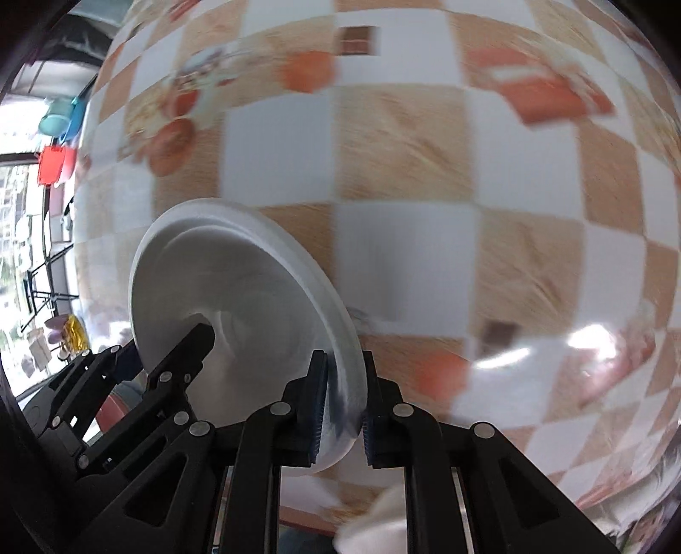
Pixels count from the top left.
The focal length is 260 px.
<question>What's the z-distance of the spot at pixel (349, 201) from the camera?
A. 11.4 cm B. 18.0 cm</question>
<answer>B.</answer>
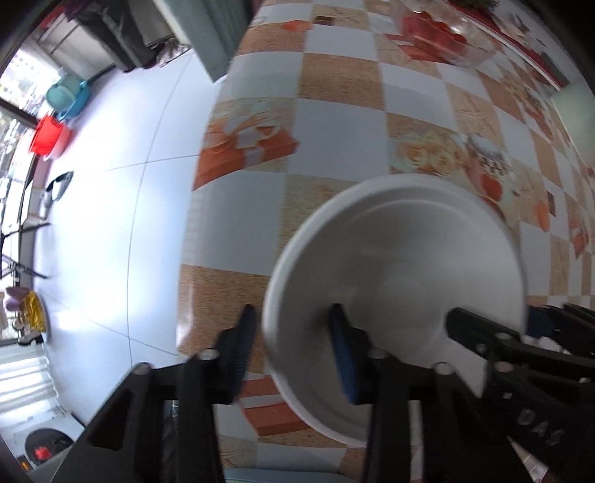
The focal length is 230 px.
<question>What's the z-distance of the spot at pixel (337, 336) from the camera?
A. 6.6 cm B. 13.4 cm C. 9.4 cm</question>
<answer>C.</answer>
